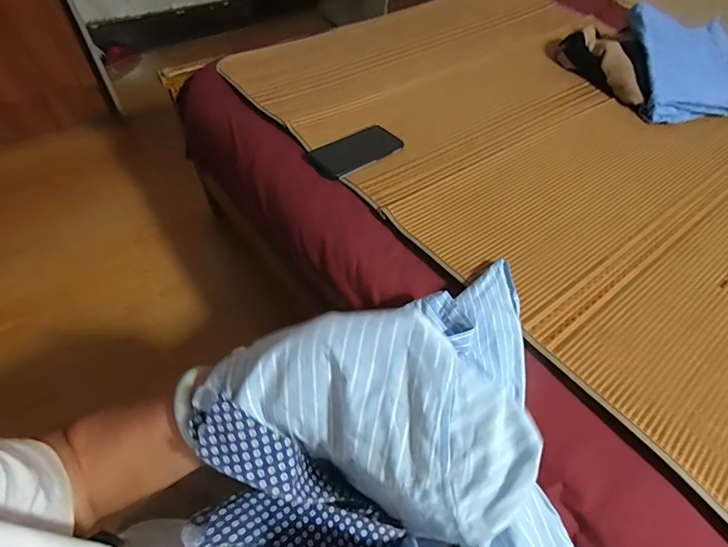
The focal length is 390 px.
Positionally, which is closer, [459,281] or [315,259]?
[459,281]

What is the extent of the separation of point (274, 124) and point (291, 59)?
0.776 ft

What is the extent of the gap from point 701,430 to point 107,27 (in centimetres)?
225.0

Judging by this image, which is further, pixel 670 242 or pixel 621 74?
pixel 621 74

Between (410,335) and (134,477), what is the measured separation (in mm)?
251

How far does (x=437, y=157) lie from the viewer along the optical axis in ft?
2.194

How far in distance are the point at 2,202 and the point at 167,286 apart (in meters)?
0.884

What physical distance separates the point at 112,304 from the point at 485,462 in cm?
104.9

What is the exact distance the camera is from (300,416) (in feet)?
0.894

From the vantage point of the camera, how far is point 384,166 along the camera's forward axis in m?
0.646

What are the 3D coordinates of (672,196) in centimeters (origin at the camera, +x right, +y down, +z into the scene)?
(51.0, -12.7, 65.0)

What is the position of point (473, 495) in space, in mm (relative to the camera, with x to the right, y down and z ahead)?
(64, 129, 229)

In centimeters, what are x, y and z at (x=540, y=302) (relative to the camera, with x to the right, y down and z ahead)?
(22.5, 3.7, 50.4)

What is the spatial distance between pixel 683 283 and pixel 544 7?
0.834 meters

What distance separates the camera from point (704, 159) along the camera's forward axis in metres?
0.723

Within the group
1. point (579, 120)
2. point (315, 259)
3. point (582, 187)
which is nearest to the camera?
point (315, 259)

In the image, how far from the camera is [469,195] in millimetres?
633

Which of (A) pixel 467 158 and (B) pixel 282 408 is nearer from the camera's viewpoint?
(B) pixel 282 408

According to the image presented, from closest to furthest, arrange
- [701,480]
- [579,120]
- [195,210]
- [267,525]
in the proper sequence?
1. [267,525]
2. [701,480]
3. [579,120]
4. [195,210]

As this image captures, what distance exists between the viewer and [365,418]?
0.254 m

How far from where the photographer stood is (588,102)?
31.61 inches

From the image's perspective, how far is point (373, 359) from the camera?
0.850ft

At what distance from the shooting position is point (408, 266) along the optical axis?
55.4 centimetres
